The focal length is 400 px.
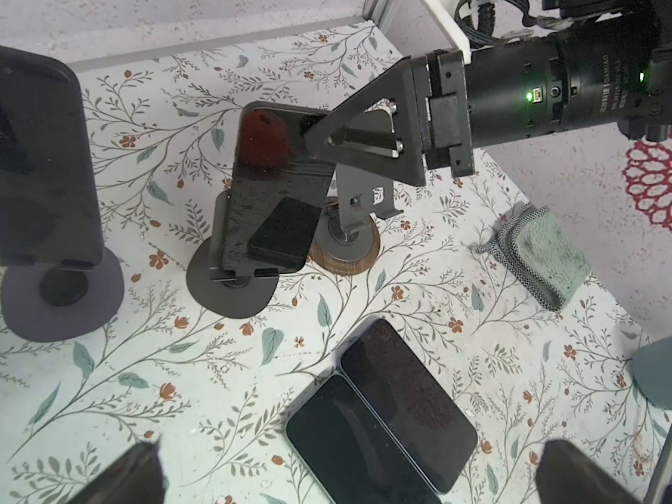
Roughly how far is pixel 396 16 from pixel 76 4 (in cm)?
49.1

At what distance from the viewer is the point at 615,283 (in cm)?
60.4

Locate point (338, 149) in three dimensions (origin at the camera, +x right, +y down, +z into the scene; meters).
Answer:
(0.002, -0.059, 0.242)

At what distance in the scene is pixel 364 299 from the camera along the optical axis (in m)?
0.412

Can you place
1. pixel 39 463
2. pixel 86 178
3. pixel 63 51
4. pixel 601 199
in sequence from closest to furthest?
pixel 86 178 < pixel 39 463 < pixel 63 51 < pixel 601 199

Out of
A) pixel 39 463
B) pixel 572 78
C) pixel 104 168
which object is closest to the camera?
pixel 572 78

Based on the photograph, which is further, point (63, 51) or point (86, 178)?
point (63, 51)

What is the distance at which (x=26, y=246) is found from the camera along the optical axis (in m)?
0.281

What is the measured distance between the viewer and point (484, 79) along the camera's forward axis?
20.4 cm

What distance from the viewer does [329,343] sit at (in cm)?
38.1

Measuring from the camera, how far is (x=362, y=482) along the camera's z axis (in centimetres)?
32.8

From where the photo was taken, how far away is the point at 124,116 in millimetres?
426

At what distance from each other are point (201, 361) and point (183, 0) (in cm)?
40.7

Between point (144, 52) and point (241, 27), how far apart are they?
0.494 ft

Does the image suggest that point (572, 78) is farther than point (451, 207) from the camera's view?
No

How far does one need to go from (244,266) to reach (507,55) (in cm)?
23.8

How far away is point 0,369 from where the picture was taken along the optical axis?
0.302 m

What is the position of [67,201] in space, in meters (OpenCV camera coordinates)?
(-0.164, -0.030, 0.259)

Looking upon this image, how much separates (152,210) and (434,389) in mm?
309

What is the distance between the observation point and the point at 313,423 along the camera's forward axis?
33.6 centimetres

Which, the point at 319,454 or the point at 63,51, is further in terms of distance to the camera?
the point at 63,51

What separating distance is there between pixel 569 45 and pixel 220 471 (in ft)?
1.139

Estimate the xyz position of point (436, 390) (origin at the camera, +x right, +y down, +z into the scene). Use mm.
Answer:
(96, 123, 379)
